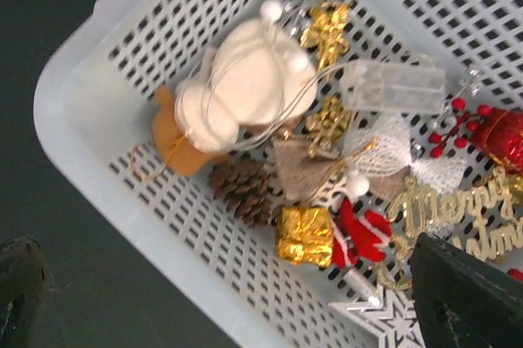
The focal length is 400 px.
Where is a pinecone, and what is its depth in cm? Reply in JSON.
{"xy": [244, 191], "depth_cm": 25.0}
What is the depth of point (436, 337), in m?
0.082
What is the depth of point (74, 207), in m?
0.273
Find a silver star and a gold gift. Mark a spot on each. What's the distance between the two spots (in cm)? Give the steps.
Silver star: at (387, 319), depth ≈ 26.6 cm
Gold gift: at (303, 237), depth ≈ 24.5 cm
Difference across the image ≈ 8.8 cm
Depth difference = 26.6 − 24.5 = 2.1 cm
Total distance = √(difference across the image² + depth difference²) = √(8.8² + 2.1²) = 9.0 cm
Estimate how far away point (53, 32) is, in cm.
27.9
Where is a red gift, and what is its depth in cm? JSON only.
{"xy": [511, 138], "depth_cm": 26.9}
